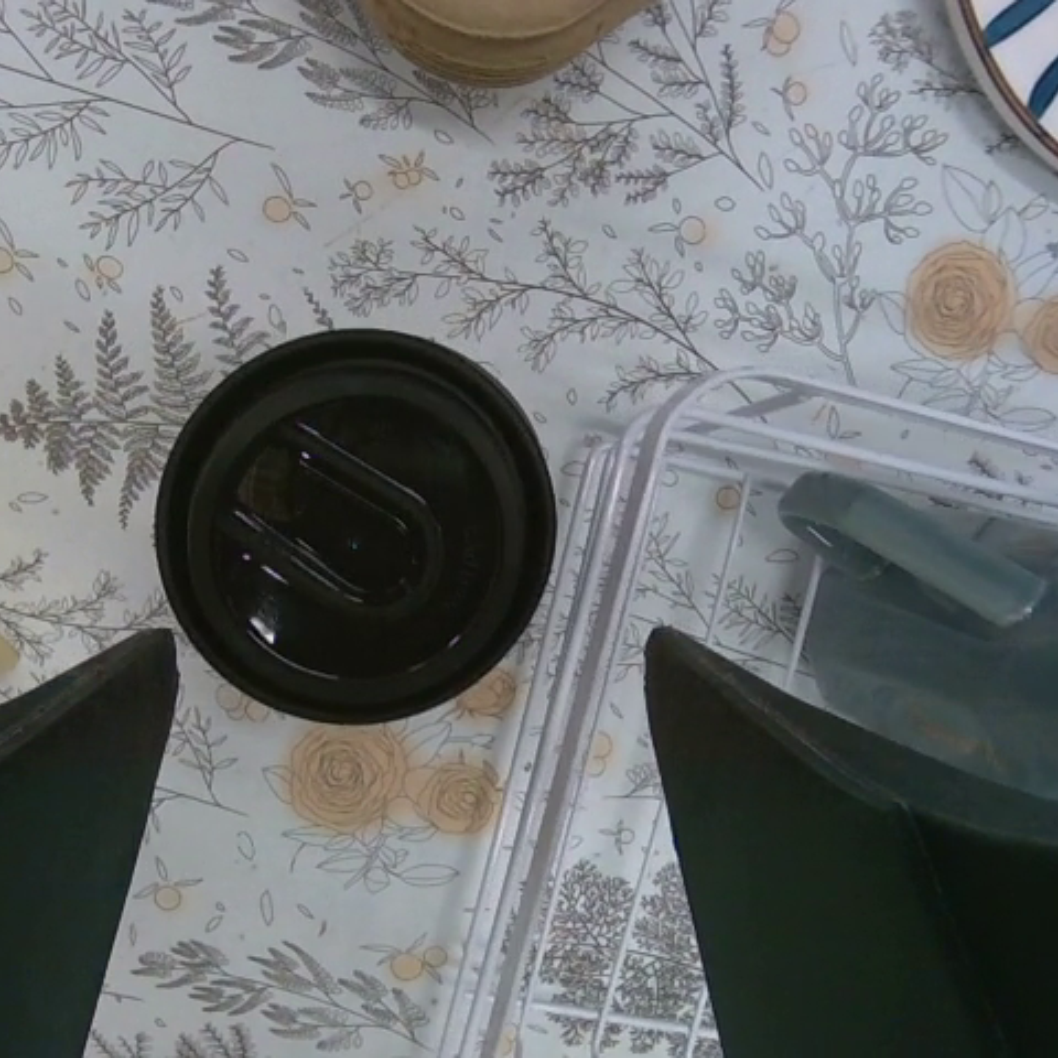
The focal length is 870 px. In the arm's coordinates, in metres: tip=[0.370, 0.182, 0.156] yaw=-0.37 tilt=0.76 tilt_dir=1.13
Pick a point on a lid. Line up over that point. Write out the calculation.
Lid: at (358, 512)
Going straight down, the gripper lands at: (398, 610)
Offset right in the picture ≈ -0.008 m
Offset up in the picture ≈ 0.021 m
Picture right, in the arm's axes = (cos(yaw), sin(yaw)) = (cos(-0.37), sin(-0.37)) = (0.932, -0.362)
Picture up, in the arm's axes = (-sin(yaw), cos(yaw)) = (0.362, 0.932)
Move = offset right × picture right + offset up × picture up = -0.008 × (0.932, -0.362) + 0.021 × (0.362, 0.932) = (0.000, 0.022) m
New position = tip + move = (0.370, 0.182) + (0.000, 0.022) = (0.370, 0.204) m
Length of the move = √(0.000² + 0.022²) = 0.022 m
Lined up before moving (within 0.02 m)? 0.022 ≥ 0.02, so no
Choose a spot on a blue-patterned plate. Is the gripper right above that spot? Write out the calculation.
Blue-patterned plate: at (1043, 56)
Going straight down, the gripper lands at: (398, 610)
Offset right in the picture ≈ 0.211 m
Offset up in the picture ≈ 0.158 m
Picture right, in the arm's axes = (cos(yaw), sin(yaw)) = (cos(-0.37), sin(-0.37)) = (0.932, -0.362)
Picture up, in the arm's axes = (-sin(yaw), cos(yaw)) = (0.362, 0.932)
Move = offset right × picture right + offset up × picture up = 0.211 × (0.932, -0.362) + 0.158 × (0.362, 0.932) = (0.254, 0.071) m
New position = tip + move = (0.370, 0.182) + (0.254, 0.071) = (0.624, 0.253) m
Length of the move = √(0.254² + 0.071²) = 0.264 m
Lined up (within 0.02 m)? 0.264 ≥ 0.02, so no
